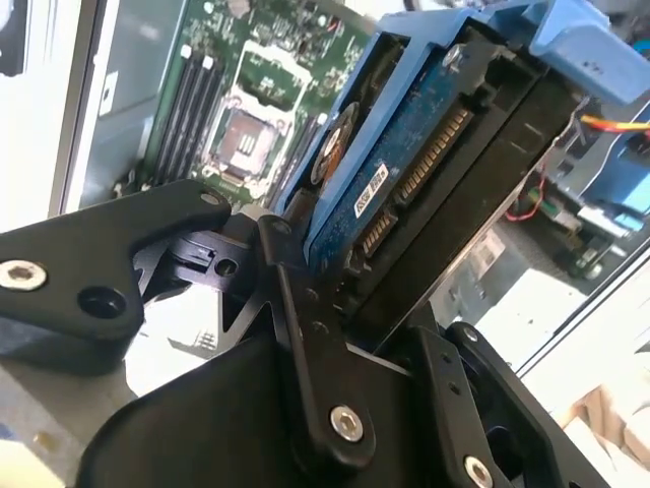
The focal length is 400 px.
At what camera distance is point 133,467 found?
0.168ft

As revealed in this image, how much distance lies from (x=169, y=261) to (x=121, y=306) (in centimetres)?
3.2

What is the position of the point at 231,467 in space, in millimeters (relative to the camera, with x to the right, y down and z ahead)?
(-14, 31, 57)

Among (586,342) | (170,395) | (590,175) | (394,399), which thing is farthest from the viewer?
(586,342)

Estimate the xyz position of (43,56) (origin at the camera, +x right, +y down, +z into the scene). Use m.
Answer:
(-0.282, -0.191, 0.397)

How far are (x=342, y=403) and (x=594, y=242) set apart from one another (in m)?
0.342

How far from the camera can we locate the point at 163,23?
322mm

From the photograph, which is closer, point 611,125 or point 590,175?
point 611,125

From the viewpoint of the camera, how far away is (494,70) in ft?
0.267

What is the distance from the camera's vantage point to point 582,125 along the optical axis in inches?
10.44

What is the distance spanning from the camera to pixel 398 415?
0.080 meters

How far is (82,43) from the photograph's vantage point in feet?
0.770

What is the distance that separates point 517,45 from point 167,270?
9.3 cm

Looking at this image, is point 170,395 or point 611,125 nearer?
point 170,395

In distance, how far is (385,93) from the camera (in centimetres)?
11.7

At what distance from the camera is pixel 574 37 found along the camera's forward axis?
0.069m

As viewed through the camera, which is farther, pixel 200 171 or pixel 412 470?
pixel 200 171

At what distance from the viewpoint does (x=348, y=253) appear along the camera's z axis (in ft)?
0.335

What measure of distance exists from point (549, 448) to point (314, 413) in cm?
5.7

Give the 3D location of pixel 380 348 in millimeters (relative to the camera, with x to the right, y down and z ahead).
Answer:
(14, 26, 105)

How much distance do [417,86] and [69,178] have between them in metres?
0.272

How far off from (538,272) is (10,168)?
55.8 cm

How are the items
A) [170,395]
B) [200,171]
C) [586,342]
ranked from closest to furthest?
[170,395] < [586,342] < [200,171]
